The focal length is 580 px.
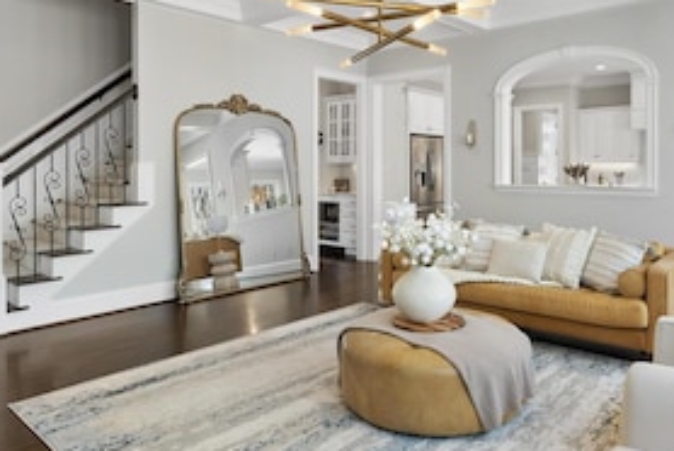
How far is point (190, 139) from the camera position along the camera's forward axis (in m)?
5.90

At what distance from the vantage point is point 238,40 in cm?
610

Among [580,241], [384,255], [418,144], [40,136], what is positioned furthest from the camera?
[418,144]

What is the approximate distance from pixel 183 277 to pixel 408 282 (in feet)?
10.8

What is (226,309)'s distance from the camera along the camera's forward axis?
5.41 metres

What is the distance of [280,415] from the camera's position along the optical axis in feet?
10.0

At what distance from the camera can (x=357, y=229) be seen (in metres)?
7.85

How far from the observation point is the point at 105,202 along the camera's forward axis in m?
5.81

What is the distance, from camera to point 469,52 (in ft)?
20.3

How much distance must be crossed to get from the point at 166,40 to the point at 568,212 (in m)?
4.26

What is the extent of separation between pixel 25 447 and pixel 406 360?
1.79 m

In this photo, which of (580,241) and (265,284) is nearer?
(580,241)

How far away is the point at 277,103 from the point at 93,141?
195 cm

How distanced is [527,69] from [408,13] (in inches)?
122

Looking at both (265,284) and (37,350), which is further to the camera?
(265,284)

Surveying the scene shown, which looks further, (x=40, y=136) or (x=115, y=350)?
(x=40, y=136)

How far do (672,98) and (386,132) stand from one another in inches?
145

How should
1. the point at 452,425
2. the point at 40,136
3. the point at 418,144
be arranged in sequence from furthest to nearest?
the point at 418,144
the point at 40,136
the point at 452,425

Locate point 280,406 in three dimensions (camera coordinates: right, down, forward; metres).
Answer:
(-0.27, 0.92, 3.18)

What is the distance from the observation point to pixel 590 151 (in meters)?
9.11

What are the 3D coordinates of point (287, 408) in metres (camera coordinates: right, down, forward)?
(-0.23, 0.92, 3.14)

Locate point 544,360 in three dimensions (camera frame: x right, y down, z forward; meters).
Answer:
(1.36, 0.85, 3.70)

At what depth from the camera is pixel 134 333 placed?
15.4ft
